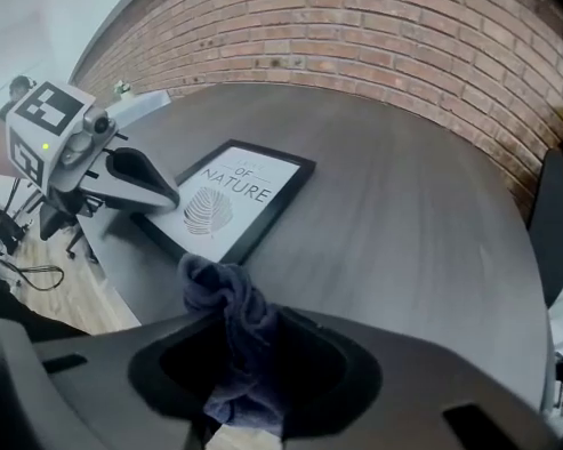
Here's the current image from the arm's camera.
Depth to the spot at (291,72), please. [millimeters]
=> roughly 559 mm
What's the camera depth reading for the bunched cloth (millimeters)?
=> roughly 85 mm
